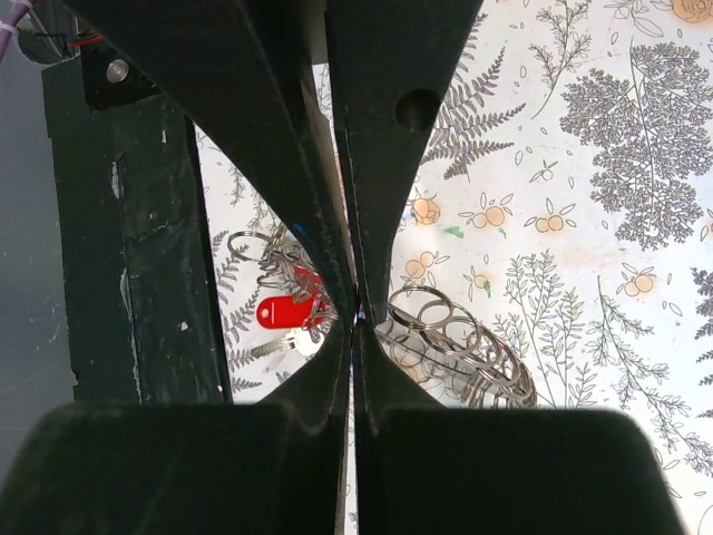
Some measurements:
Q1. Depth reading at point (x=118, y=191) in centimetres? No need to be exact.
A1. About 34 centimeters.

Q2. Point (x=316, y=227) and point (x=306, y=357): which is further from the camera?
A2. Point (x=306, y=357) is further.

Q3. Tell me the distance from the viewpoint to point (x=462, y=418). (in centimetres) No need to be exact.
A3. 3 centimeters from the camera.

